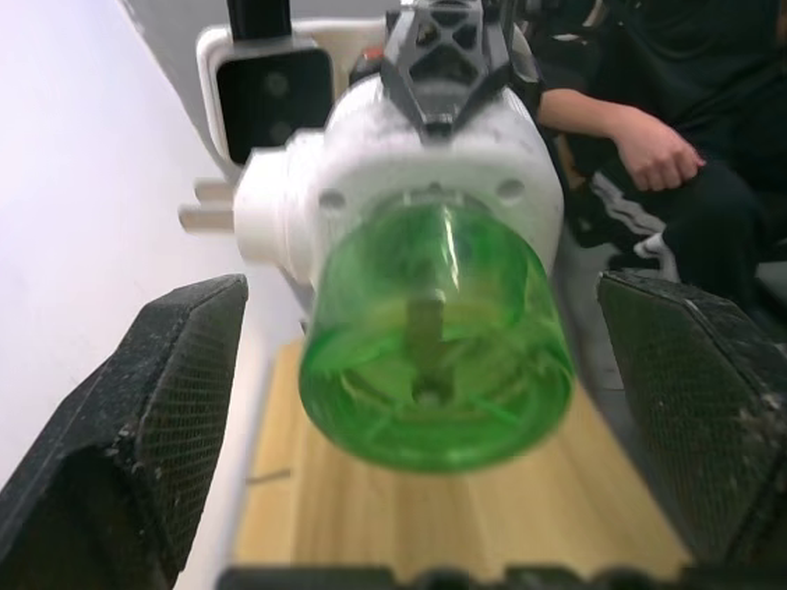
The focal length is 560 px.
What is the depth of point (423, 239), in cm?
9.7
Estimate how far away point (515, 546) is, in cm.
30.8
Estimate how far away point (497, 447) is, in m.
0.10
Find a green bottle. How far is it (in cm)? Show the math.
Location: (437, 366)
Edge pixels: (416, 470), (474, 206)
Size in the image = sqrt((474 - 416)^2 + (470 - 206)^2) = 270 px
Real size ≈ 4.8 cm
Depth = focal length * real size / size in the image = 560 * 4.8 / 270 = 10.0 cm
